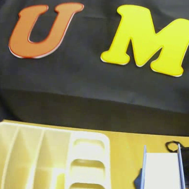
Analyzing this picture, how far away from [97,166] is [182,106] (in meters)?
0.525

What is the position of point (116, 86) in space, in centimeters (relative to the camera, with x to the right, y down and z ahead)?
(9.1, -3.9, 65.0)

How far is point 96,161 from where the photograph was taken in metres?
0.373

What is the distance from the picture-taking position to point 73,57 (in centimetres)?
61.9

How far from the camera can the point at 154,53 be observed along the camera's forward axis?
583 mm

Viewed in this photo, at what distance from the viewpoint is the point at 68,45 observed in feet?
1.981

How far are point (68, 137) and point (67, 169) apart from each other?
110mm

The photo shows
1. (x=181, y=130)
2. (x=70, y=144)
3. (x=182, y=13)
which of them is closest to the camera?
(x=70, y=144)

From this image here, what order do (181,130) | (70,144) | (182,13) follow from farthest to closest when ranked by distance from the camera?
(181,130) > (182,13) > (70,144)

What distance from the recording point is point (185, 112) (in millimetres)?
655

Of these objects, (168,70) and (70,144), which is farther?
(168,70)

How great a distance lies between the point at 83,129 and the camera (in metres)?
0.721

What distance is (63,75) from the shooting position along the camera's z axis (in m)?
0.643

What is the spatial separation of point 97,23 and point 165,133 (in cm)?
67.9

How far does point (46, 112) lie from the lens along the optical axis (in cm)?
69.6

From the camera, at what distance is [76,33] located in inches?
23.09

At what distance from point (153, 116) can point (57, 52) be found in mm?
550

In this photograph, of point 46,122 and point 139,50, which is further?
point 46,122

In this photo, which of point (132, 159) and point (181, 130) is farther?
point (181, 130)

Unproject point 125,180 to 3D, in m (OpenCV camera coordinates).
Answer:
(0.086, 0.341, 0.469)

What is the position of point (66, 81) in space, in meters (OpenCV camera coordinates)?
(-0.120, -0.061, 0.651)

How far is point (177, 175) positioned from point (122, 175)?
462mm

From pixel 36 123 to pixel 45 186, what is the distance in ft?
1.171
